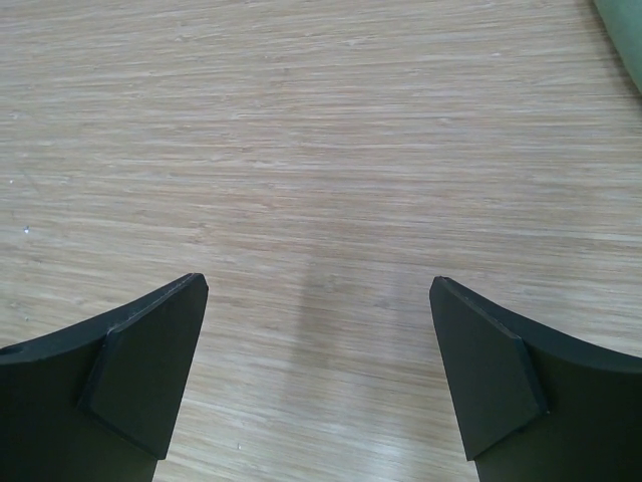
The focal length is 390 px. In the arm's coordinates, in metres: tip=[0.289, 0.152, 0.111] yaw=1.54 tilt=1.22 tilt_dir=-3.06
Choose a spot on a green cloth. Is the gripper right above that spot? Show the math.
Green cloth: pixel (620, 25)
Spot straight below the gripper: (365, 319)
Error right in the picture ≈ 0.161 m
Error up in the picture ≈ 0.163 m
Picture right, in the arm's axes = (cos(yaw), sin(yaw)) = (cos(1.54), sin(1.54)) = (0.031, 1.000)
Picture up, in the arm's axes = (-sin(yaw), cos(yaw)) = (-1.000, 0.031)
Move = error right × picture right + error up × picture up = 0.161 × (0.031, 1.000) + 0.163 × (-1.000, 0.031) = (-0.158, 0.166) m
New position = tip + move = (0.289, 0.152) + (-0.158, 0.166) = (0.131, 0.318) m
Distance to move = √((-0.158)² + 0.166²) = 0.229 m
Lined up (within 0.02 m)? 0.229 ≥ 0.02, so no
